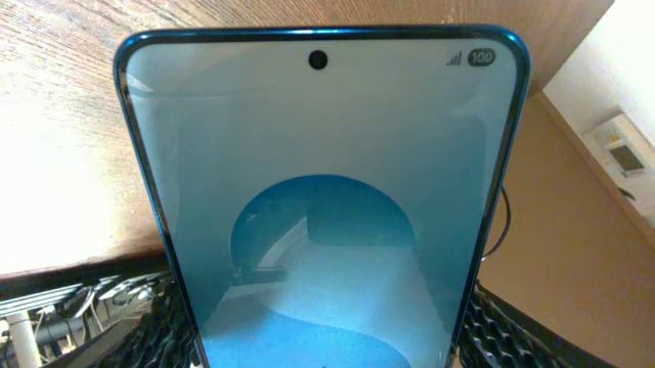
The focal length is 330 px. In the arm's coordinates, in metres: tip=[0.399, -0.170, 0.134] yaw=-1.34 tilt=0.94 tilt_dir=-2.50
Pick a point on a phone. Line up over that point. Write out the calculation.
Phone: at (323, 134)
Where the gripper would land: (324, 302)
Gap right in the image ≈ 0.016 m
Gap up in the image ≈ 0.039 m
Image right, in the arm's axes = (cos(yaw), sin(yaw)) = (cos(-1.34), sin(-1.34)) = (0.229, -0.973)
Image up, in the arm's axes = (-sin(yaw), cos(yaw)) = (0.973, 0.229)
Move = gap right × image right + gap up × image up = 0.016 × (0.229, -0.973) + 0.039 × (0.973, 0.229) = (0.042, -0.007) m
Target = tip + move = (0.399, -0.170) + (0.042, -0.007) = (0.441, -0.177) m
Length of the move = √(0.042² + (-0.007)²) = 0.043 m
Lined up already (within 0.02 m)? 0.043 ≥ 0.02, so no
